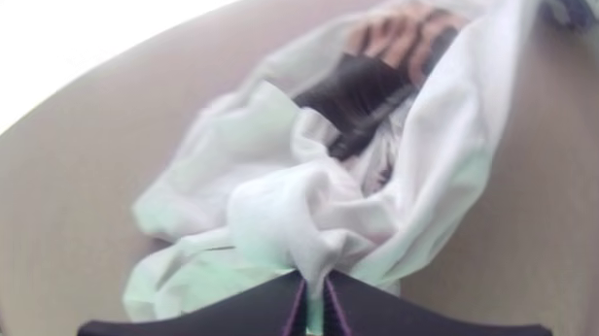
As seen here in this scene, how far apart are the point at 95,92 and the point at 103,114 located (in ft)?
0.143

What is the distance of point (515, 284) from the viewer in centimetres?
32.4

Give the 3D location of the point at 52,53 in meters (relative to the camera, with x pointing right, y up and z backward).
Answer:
(-0.478, 0.229, -0.490)

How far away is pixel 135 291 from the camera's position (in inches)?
11.49

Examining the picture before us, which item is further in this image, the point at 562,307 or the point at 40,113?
the point at 40,113

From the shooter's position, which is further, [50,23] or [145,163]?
[50,23]

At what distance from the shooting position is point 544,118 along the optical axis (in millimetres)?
416

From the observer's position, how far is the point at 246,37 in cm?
43.3

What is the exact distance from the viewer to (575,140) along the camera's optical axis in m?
0.408

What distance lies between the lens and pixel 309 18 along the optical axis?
0.452m

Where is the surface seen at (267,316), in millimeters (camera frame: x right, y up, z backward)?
(-6, -29, -60)

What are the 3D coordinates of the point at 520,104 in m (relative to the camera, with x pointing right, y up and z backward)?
(0.332, 0.102, -0.421)

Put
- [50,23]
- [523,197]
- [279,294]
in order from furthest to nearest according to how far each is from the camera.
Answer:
1. [50,23]
2. [523,197]
3. [279,294]

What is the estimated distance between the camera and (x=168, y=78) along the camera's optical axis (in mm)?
404

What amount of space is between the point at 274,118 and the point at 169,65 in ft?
0.628

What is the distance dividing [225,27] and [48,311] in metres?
0.438

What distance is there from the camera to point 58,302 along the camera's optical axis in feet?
0.958

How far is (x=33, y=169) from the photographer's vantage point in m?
0.349

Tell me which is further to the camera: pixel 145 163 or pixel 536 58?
pixel 536 58

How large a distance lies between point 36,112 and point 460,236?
1.960 feet

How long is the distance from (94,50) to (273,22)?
309mm

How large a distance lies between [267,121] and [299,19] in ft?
0.680

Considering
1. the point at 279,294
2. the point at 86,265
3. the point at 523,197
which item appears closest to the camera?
the point at 279,294
